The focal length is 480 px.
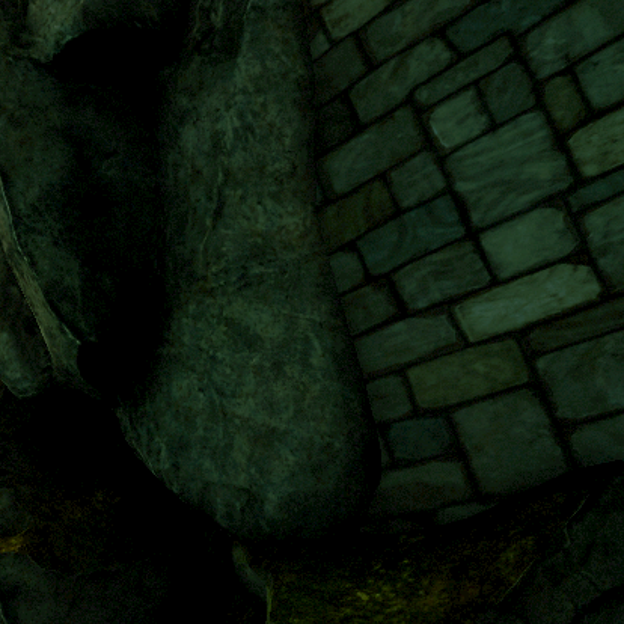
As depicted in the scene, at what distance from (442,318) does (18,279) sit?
14.5 ft

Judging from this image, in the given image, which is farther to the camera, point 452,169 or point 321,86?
point 321,86

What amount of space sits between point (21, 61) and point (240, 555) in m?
5.73

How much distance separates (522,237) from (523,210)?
0.22m

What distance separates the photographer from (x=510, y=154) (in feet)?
13.9

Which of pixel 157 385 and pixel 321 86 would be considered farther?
pixel 157 385

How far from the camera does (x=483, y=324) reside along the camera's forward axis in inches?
171

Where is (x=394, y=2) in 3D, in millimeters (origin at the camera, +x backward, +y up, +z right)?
(-4601, 2771, 706)

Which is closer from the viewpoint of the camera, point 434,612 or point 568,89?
point 434,612

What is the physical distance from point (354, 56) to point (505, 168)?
5.82 feet

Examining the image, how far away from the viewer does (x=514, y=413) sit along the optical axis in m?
4.25

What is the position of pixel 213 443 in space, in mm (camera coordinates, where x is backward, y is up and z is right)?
(-4961, -1403, -1057)

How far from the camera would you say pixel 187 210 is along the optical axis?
516 cm

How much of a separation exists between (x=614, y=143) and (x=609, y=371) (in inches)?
67.6

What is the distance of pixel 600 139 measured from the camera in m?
4.01

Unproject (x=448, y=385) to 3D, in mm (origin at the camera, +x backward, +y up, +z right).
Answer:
(-4458, -664, 1195)

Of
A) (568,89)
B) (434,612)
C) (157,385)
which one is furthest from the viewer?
(157,385)

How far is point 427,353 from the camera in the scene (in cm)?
453

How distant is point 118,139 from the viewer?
5187mm

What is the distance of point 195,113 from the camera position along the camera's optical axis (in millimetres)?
5200

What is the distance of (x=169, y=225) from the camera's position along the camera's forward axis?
208 inches

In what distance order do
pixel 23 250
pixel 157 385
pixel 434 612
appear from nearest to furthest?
pixel 434 612
pixel 23 250
pixel 157 385

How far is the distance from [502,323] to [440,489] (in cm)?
159
